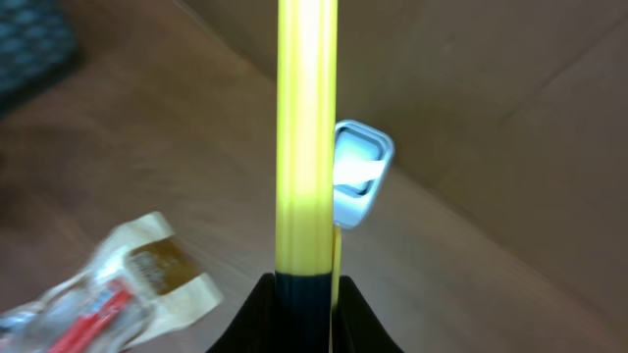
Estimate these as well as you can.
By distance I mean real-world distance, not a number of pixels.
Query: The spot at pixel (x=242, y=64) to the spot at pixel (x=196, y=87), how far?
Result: Around 3.8 inches, point to point.
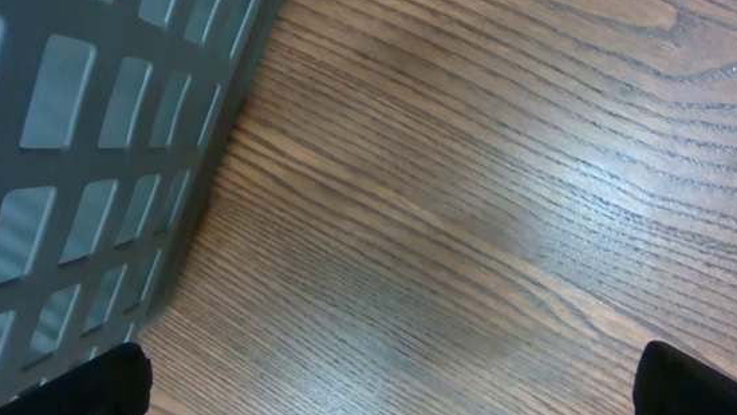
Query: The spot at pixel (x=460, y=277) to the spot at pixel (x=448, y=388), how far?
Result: Around 2.3 inches, point to point.
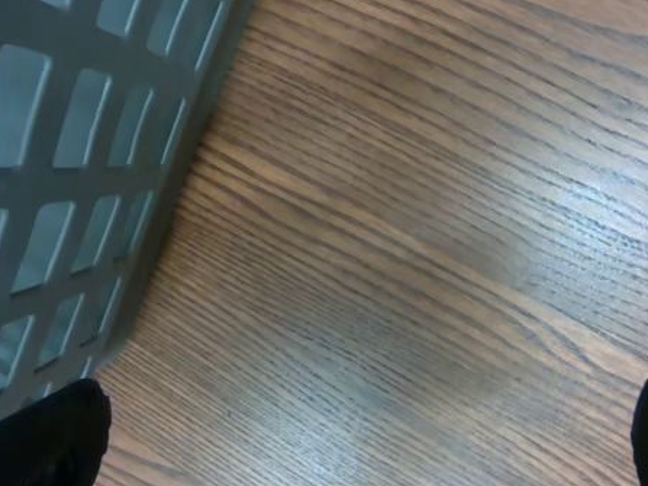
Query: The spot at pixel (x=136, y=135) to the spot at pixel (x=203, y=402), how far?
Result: Around 5.4 inches, point to point.
